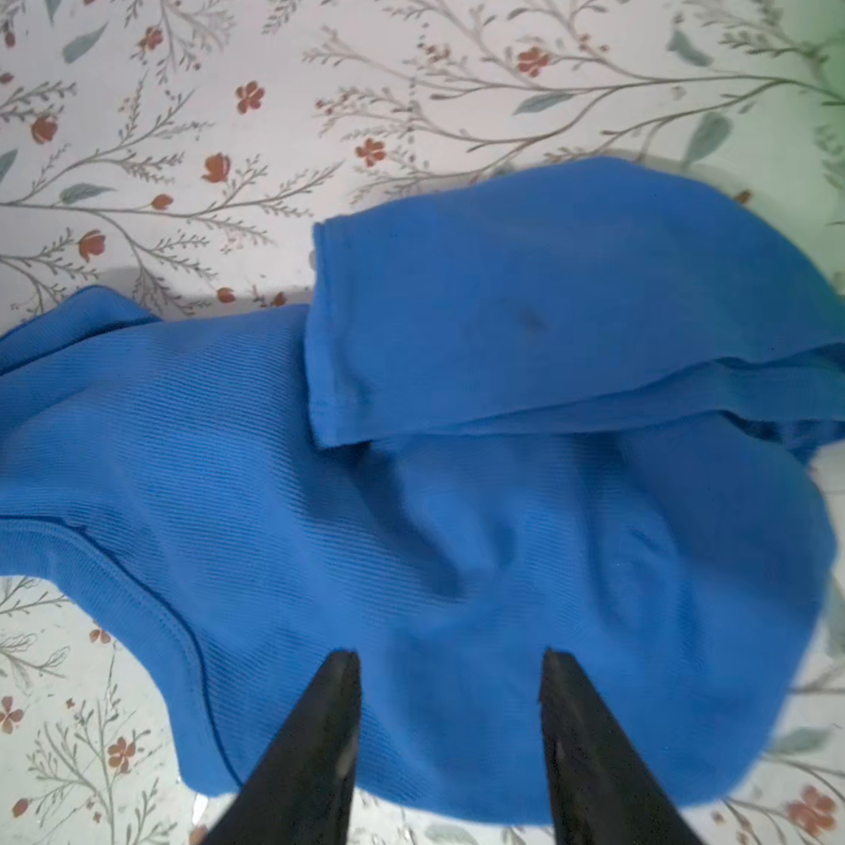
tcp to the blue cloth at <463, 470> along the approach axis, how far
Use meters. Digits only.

0.084

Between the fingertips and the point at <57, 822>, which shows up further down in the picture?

the point at <57, 822>

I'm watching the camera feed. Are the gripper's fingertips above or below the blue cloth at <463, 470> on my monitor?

below

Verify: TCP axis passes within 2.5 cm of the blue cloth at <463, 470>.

yes

